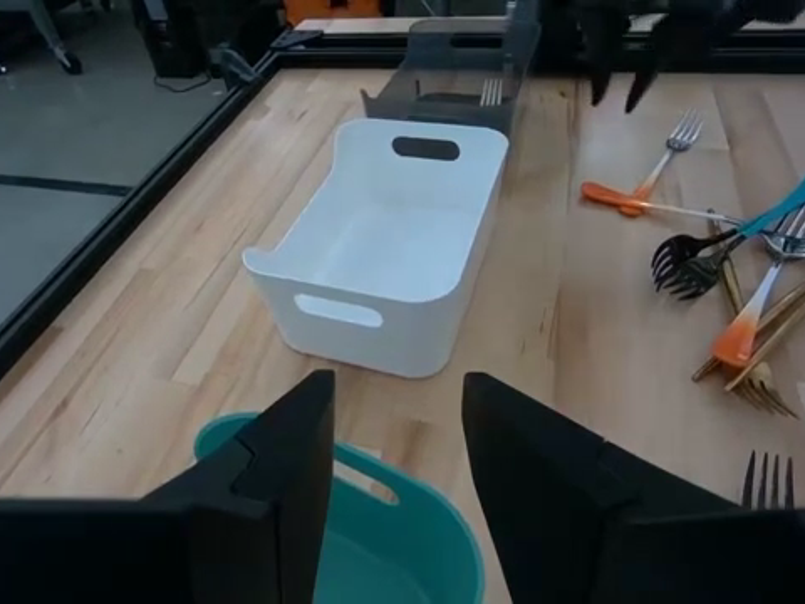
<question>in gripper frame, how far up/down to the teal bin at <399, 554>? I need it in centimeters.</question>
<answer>14.9 cm down</answer>
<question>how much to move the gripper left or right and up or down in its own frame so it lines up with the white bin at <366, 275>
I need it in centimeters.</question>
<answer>0.4 cm to the left and 6.9 cm down</answer>
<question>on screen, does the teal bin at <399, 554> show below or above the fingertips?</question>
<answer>Below</answer>
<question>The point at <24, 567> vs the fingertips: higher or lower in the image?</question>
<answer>Lower</answer>
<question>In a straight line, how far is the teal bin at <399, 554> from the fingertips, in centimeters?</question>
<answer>Approximately 18.7 cm</answer>
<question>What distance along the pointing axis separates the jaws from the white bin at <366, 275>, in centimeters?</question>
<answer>Approximately 32.0 cm</answer>
